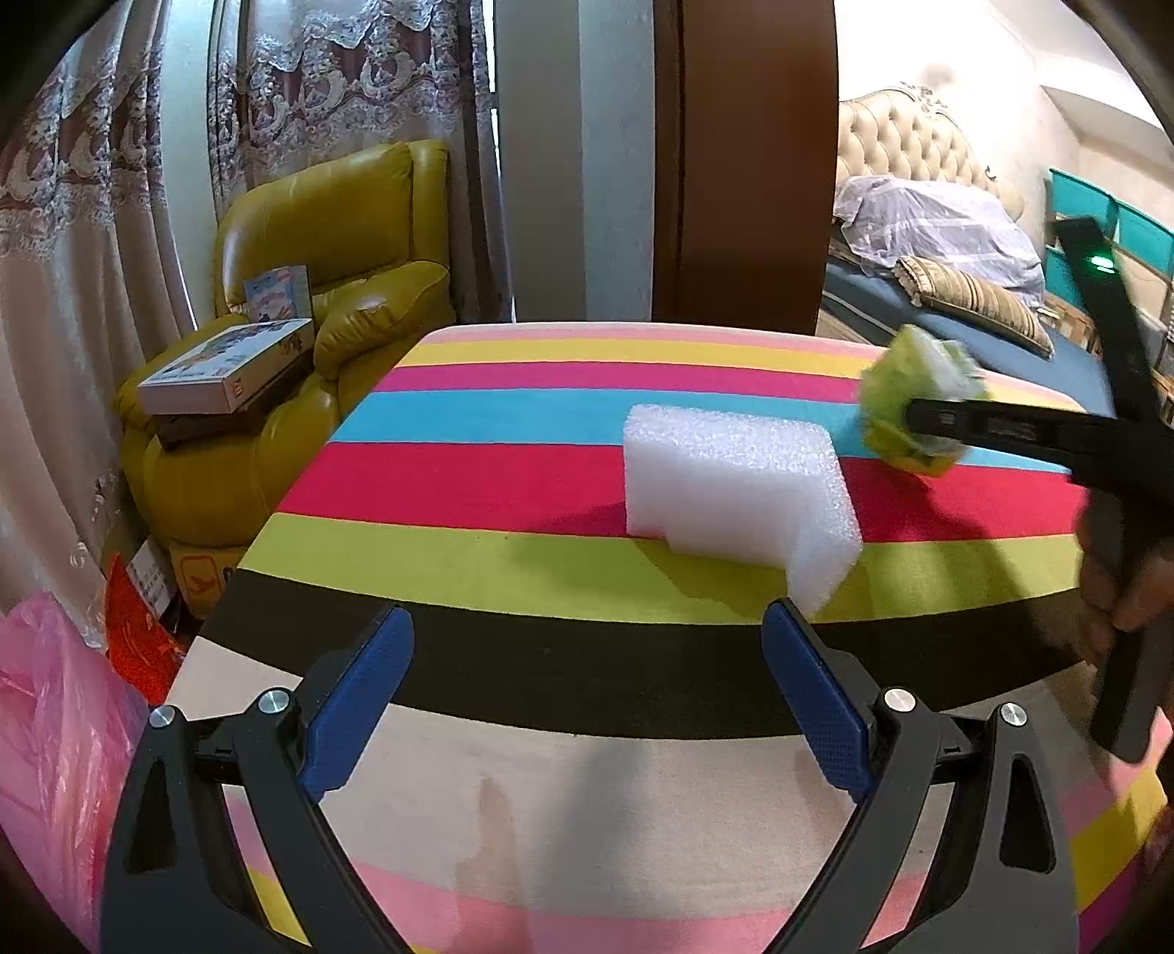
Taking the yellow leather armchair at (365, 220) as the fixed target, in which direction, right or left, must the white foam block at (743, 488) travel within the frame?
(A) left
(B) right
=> (A)
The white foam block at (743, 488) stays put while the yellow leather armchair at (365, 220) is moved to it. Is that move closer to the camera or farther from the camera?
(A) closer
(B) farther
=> (A)
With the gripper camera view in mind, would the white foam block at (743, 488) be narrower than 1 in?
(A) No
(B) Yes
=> (A)
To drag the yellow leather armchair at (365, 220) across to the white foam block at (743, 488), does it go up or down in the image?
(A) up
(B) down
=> (B)
